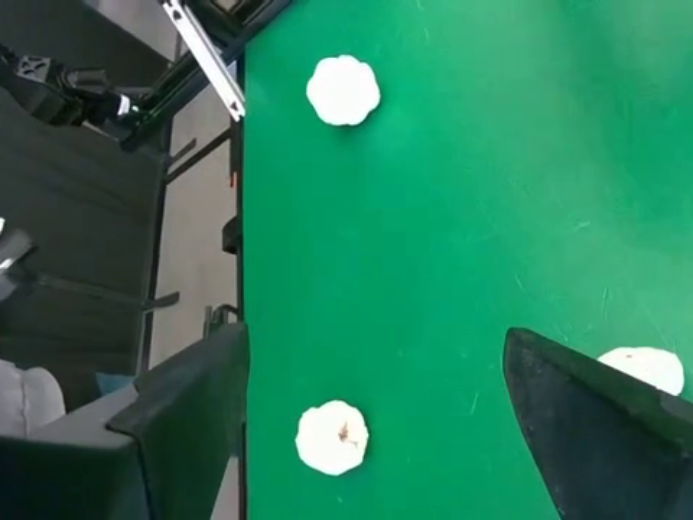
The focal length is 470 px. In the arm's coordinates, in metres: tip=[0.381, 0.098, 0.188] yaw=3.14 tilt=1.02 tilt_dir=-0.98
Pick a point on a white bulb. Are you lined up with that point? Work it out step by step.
White bulb: at (344, 94)
Going straight down, the gripper lands at: (607, 412)
Error right in the picture ~ -0.131 m
Error up in the picture ~ 0.261 m
Picture right, in the arm's axes = (cos(yaw), sin(yaw)) = (cos(3.14), sin(3.14)) = (-1.000, 0.002)
Picture up, in the arm's axes = (-sin(yaw), cos(yaw)) = (-0.002, -1.000)
Move = error right * picture right + error up * picture up = -0.131 * (-1.000, 0.002) + 0.261 * (-0.002, -1.000) = (0.130, -0.261) m
Goal = tip + move = (0.381, 0.098) + (0.130, -0.261) = (0.511, -0.163) m
Length of the move = sqrt(0.130**2 + (-0.261)**2) = 0.292 m
Lined up (within 0.02 m)? 0.292 >= 0.02, so no
